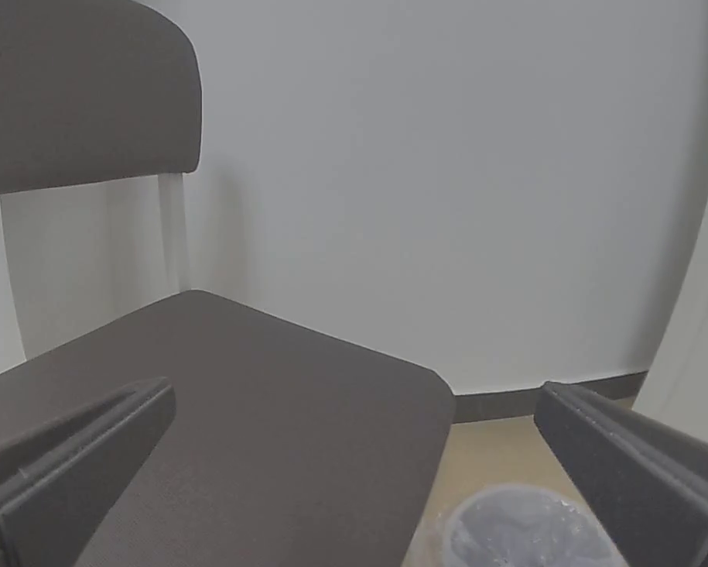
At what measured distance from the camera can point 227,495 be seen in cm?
26.7

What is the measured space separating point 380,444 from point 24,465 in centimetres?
30.5

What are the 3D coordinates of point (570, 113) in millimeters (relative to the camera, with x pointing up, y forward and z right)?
(311, 667, 426)

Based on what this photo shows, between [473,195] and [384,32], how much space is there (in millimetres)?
336

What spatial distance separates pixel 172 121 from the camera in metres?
0.41

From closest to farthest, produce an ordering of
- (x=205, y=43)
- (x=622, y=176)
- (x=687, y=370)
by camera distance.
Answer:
(x=205, y=43)
(x=687, y=370)
(x=622, y=176)

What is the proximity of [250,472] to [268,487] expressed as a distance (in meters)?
0.02

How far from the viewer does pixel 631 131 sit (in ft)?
2.30

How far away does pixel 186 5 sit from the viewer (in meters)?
0.51

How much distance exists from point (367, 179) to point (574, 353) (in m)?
0.69

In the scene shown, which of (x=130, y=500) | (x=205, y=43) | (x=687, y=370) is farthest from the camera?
(x=687, y=370)

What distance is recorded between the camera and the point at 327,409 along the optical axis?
36.3cm

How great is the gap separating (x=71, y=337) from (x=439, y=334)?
68.1cm

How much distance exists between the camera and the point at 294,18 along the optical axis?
0.54 metres

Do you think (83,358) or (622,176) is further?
(622,176)

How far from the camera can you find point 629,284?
34.47 inches

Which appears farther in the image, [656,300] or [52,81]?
[656,300]

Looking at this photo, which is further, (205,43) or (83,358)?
(205,43)

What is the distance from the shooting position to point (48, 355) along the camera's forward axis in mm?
348

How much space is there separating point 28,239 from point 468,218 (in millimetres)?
708

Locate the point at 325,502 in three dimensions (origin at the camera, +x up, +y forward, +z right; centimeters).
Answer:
(-15.6, 27.6, -2.0)

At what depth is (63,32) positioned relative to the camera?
26.7 centimetres

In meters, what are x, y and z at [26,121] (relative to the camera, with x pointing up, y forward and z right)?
(0.125, 0.266, -0.287)
